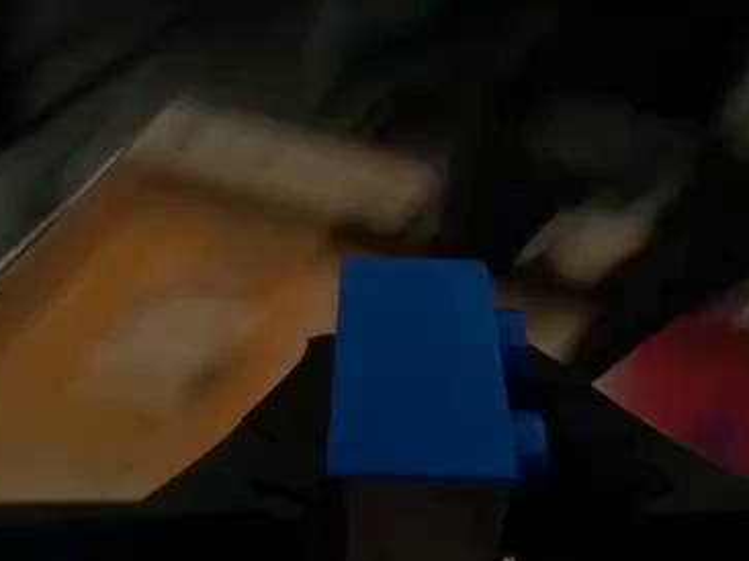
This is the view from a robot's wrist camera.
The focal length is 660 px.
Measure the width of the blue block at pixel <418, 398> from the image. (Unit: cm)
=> approximately 1.9 cm
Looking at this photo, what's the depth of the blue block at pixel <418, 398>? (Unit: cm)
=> approximately 7.1 cm
